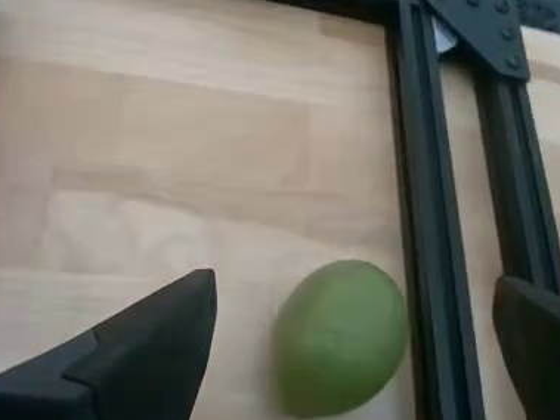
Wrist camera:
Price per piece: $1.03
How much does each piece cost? Each piece costs $1.03.
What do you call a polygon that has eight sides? A polygon with eight sides is called an octagon.
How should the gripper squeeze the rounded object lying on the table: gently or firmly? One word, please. Gently
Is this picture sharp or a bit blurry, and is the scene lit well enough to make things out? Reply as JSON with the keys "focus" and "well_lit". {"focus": "a bit blurry", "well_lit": true}
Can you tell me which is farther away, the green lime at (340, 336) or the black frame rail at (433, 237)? the black frame rail
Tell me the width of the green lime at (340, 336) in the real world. 5 cm
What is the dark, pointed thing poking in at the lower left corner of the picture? A black gripper finger
